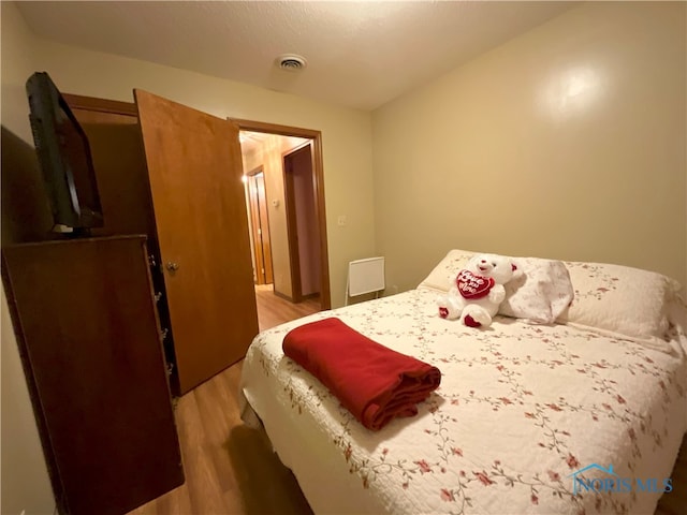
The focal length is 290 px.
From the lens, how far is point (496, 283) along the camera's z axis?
5.05 ft

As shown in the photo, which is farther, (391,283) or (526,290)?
(391,283)

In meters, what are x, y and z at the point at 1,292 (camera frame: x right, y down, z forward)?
(-1.10, 0.11, 0.92)

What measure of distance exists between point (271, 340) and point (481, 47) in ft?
7.64

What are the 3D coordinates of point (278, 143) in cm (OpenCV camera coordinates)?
(-83, -146, 366)

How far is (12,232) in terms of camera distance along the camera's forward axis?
3.68ft

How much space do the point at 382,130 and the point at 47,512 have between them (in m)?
3.29

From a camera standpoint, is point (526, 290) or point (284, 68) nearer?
point (526, 290)

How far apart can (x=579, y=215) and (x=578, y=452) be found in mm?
1565

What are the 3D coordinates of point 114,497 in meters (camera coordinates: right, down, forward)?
(-0.95, 0.99, 1.18)

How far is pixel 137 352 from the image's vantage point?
1180mm

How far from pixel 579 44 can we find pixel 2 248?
281cm

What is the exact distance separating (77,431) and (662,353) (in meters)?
2.29

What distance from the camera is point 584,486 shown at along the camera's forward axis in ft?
1.98

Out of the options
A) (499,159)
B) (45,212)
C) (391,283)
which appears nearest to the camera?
(45,212)

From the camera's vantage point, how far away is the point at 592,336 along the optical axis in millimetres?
1260

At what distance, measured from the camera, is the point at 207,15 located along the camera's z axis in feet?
5.03

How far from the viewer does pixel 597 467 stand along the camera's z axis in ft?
2.12

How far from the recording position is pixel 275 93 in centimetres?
248

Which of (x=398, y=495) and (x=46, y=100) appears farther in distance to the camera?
(x=46, y=100)

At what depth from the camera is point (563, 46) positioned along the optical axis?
168 cm

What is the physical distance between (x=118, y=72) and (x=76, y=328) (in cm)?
174

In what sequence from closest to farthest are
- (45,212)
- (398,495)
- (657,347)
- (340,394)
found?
(398,495) → (340,394) → (657,347) → (45,212)
